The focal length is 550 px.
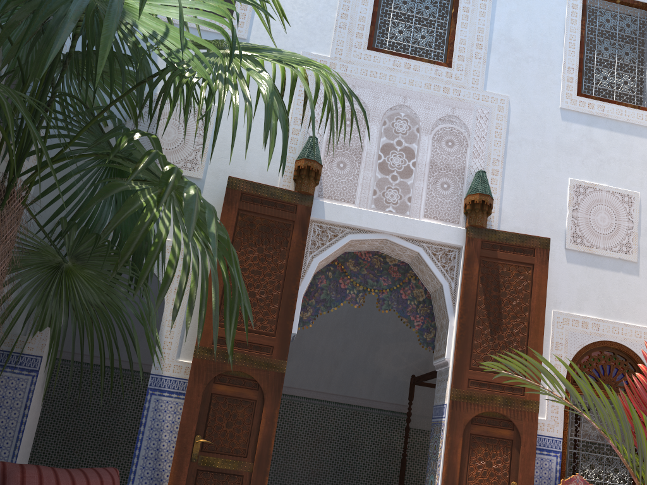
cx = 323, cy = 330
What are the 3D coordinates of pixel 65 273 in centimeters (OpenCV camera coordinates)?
(-149, -33, 319)

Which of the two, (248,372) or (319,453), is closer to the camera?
(248,372)

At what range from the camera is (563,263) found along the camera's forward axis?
3.93 meters

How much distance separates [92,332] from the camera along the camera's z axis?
11.3 ft

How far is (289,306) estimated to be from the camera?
354cm

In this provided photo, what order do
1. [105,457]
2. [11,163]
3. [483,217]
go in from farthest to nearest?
1. [105,457]
2. [483,217]
3. [11,163]

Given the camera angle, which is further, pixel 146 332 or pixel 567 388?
pixel 146 332

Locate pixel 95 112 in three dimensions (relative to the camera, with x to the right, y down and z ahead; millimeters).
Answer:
(-1522, -1452, 3698)

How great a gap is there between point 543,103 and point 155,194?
3.08 m

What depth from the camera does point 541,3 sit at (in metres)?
4.32

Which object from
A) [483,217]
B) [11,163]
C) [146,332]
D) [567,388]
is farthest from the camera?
[483,217]

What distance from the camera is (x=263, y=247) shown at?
357 centimetres

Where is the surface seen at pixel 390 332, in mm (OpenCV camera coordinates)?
(789, 31, 6555)

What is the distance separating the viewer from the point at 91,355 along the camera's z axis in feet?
11.4

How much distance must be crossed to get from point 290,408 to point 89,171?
3.63 m

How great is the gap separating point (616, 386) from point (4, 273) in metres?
3.74

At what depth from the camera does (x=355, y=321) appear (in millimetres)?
6523

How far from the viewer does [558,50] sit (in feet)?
14.0

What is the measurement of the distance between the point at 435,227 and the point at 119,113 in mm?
2275

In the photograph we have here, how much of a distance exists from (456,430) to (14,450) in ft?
8.78

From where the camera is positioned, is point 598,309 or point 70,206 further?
point 598,309

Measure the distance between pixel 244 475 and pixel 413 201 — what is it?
2.16 metres

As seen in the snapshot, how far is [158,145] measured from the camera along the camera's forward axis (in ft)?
7.32
